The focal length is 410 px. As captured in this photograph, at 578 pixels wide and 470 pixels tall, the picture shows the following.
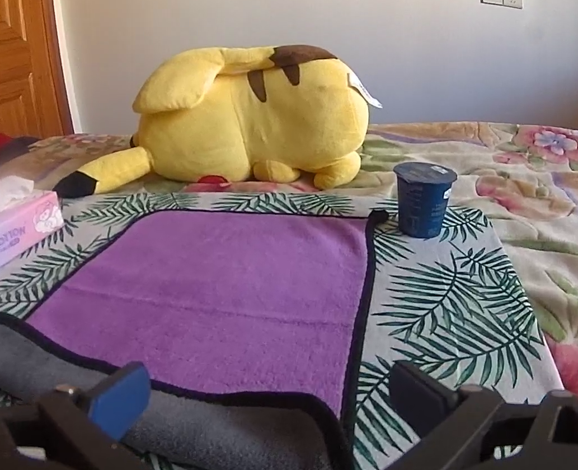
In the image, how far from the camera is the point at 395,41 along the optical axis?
4.676 ft

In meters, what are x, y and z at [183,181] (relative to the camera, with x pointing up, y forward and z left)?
(0.088, 0.657, 0.171)

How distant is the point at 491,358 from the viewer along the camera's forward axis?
0.868ft

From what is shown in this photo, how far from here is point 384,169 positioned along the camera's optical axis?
26.65 inches

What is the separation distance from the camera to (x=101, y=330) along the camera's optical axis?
302 millimetres

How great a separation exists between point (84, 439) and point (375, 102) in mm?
644

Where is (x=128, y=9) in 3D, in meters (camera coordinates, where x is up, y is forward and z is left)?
(1.009, 1.540, 0.689)

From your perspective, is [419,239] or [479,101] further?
[479,101]

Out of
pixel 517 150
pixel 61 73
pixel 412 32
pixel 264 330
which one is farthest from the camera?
pixel 61 73

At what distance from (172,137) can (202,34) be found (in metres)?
1.171

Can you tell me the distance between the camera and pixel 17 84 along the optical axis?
1417 mm

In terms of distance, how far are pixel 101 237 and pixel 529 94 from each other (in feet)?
5.238

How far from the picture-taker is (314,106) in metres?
0.593

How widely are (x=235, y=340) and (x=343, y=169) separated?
1.334 feet

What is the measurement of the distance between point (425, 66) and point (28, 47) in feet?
5.497

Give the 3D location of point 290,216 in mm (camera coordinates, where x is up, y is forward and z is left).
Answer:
(21, 473, -1)

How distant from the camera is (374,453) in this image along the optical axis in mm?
204

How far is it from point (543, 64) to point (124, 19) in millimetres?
1754

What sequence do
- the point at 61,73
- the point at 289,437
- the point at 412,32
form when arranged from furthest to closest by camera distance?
the point at 61,73 > the point at 412,32 > the point at 289,437

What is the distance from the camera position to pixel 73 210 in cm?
53.3

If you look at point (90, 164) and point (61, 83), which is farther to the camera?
point (61, 83)

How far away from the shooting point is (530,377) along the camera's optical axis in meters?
0.243

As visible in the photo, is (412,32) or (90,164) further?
(412,32)
